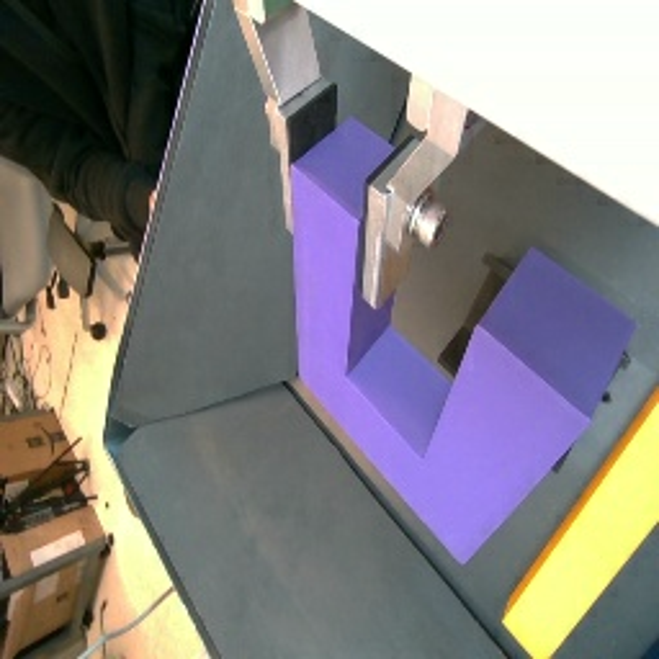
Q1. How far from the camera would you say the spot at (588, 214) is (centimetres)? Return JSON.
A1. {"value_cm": 33.8}

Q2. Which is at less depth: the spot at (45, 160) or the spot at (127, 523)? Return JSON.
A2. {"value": "spot at (45, 160)"}

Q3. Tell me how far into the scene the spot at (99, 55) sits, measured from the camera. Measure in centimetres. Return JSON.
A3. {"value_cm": 62.5}

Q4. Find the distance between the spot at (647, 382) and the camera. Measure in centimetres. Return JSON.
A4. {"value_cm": 31.8}

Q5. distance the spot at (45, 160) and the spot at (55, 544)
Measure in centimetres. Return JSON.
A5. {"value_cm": 207.0}

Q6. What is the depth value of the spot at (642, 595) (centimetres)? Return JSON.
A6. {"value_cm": 32.4}

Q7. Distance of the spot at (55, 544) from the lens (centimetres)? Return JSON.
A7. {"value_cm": 214.9}

